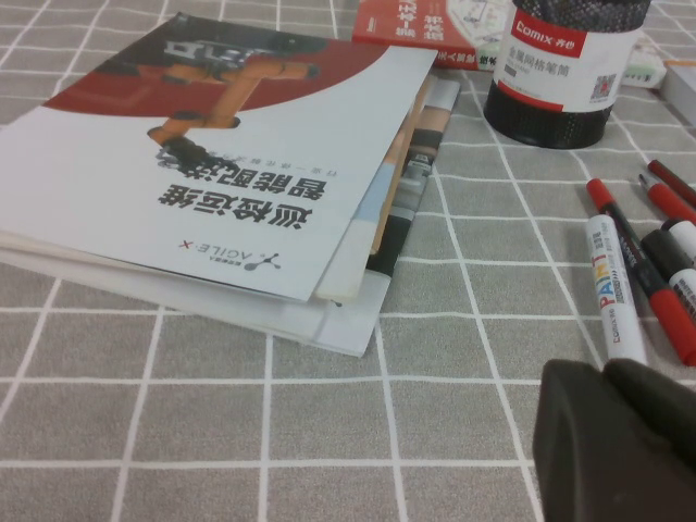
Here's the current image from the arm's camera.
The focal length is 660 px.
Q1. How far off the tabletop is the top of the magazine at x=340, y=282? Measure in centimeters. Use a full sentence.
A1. Measured up from the tabletop, the highest point of the magazine at x=340, y=282 is at 2.2 centimeters.

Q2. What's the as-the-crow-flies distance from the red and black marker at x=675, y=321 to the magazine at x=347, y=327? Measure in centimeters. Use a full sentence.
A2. In the real scene, the red and black marker at x=675, y=321 and the magazine at x=347, y=327 are separated by 14.9 centimeters, point to point.

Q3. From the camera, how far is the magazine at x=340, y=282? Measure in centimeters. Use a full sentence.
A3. From the viewpoint of this photo, the magazine at x=340, y=282 is 28.6 centimeters away.

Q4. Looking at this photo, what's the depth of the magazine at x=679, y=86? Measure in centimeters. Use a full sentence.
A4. The camera sees the magazine at x=679, y=86 at a depth of 50.0 centimeters.

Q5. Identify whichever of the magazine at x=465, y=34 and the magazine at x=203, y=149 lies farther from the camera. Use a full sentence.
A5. Measured from the camera, the farther of the magazine at x=465, y=34 and the magazine at x=203, y=149 is the magazine at x=465, y=34.

